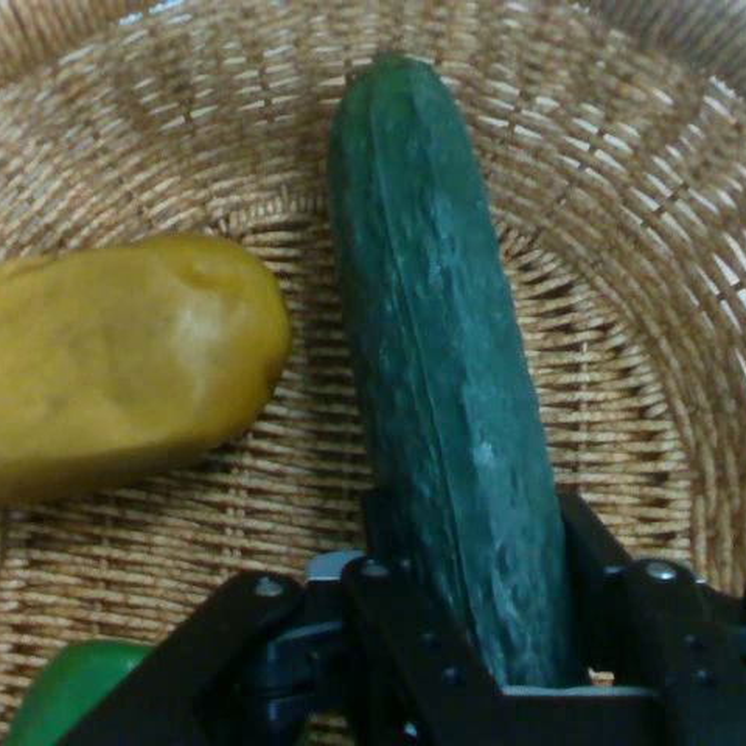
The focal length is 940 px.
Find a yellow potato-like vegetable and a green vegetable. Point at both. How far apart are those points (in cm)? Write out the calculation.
Yellow potato-like vegetable: pixel (92, 366), depth: about 20.7 cm
Green vegetable: pixel (70, 690), depth: about 18.4 cm
Offset in the image plane: about 6.3 cm
Depth offset = 20.7 - 18.4 = 2.3 cm
Distance = sqrt(offset in the image plane^2 + depth offset^2) = sqrt(6.3^2 + 2.3^2) = 6.7 cm
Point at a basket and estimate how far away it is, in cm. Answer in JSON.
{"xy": [690, 233], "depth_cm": 22.0}
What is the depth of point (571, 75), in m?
0.218
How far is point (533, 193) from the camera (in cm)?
23.8
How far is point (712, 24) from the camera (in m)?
0.192
